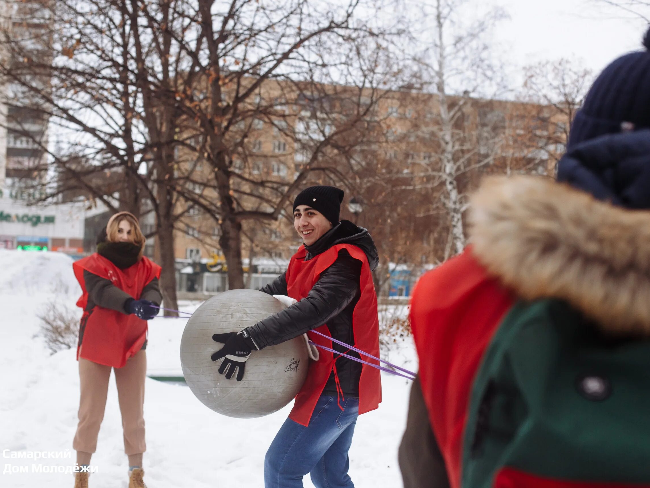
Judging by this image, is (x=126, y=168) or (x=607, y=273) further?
(x=126, y=168)

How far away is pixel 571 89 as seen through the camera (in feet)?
69.0

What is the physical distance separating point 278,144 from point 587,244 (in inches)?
776

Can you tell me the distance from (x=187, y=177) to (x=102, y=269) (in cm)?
1010

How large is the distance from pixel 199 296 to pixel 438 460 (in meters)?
37.3

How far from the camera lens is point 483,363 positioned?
995 mm

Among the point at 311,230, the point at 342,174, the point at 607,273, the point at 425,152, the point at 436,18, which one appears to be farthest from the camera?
the point at 425,152

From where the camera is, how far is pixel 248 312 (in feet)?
9.53

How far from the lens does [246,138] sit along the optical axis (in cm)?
1554

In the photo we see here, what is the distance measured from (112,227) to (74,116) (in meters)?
10.6

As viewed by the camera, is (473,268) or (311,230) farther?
(311,230)

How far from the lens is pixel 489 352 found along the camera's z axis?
38.9 inches

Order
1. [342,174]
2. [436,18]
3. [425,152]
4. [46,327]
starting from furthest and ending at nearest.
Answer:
[425,152]
[436,18]
[342,174]
[46,327]

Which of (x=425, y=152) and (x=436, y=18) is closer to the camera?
(x=436, y=18)

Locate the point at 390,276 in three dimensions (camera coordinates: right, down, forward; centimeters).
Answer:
(202, 98, 1805)

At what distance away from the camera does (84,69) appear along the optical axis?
12690mm

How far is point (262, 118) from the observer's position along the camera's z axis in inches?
521

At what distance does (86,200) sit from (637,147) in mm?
14335

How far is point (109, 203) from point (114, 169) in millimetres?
8460

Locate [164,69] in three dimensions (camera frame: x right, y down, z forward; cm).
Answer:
(-364, -396, 1316)

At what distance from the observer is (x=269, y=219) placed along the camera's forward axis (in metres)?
13.0

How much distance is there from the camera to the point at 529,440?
0.91m

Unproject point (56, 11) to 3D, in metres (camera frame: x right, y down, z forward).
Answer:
(-5.90, -5.12, 12.72)
